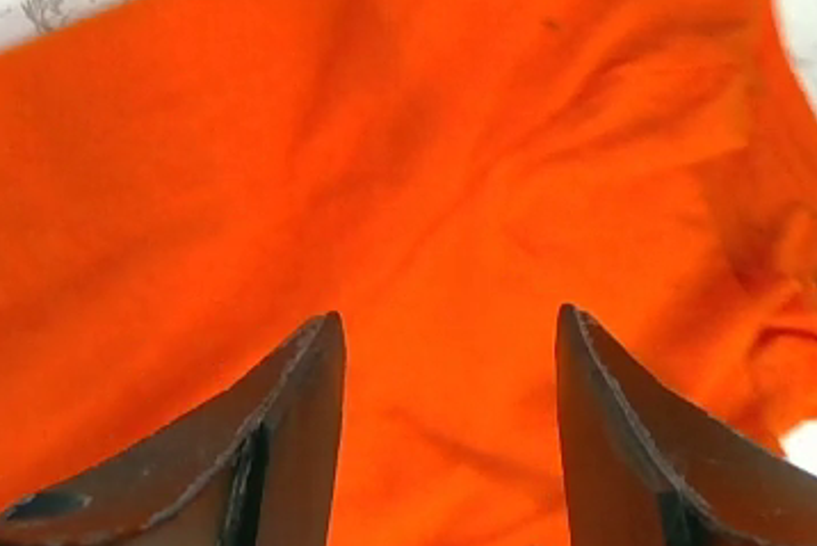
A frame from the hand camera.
how far do the fingers have to go forward to get to the orange fabric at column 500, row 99
I need it in inches. Round it.
4
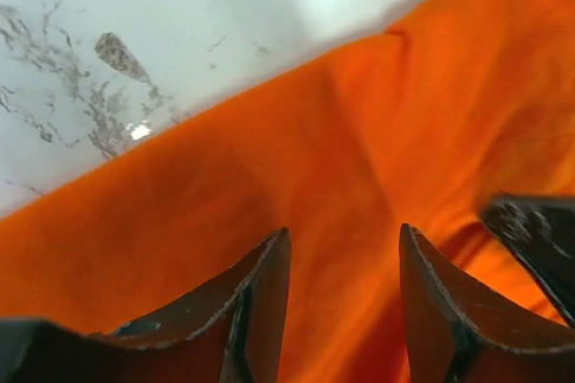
how far do the fingers have to go forward to get to the orange fabric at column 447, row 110
I need it in inches. Round it.
2
